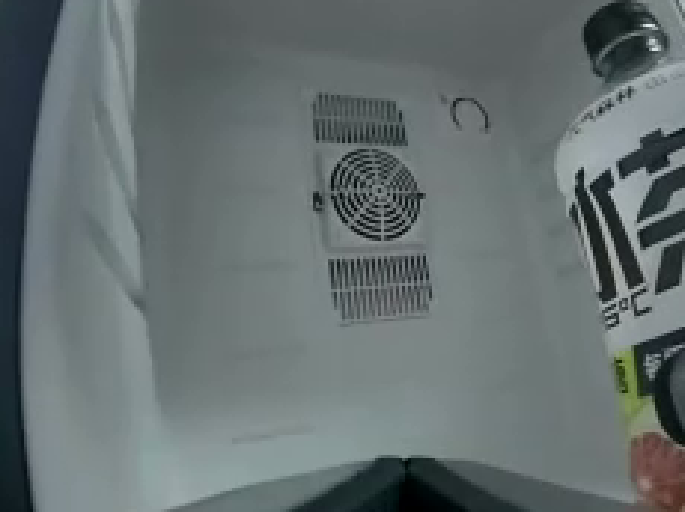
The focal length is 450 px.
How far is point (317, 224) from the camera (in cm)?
34.1
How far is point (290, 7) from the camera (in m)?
0.33
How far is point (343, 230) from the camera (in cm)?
34.8
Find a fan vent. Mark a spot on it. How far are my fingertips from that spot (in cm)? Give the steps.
Where the fingertips would meet: pixel (429, 447), depth: about 11.0 cm
Fan vent: pixel (367, 200), depth: about 36.3 cm
Ahead = object depth - fingertip depth = 36.3 - 11.0 = 25.3 cm
Right of the fingertips: about -3.3 cm
Down from the fingertips: about -8.6 cm
Total distance = sqrt(ahead^2 + right^2 + down^2) = sqrt(25.3^2 + (-3.3)^2 + (-8.6)^2) = 26.9 cm
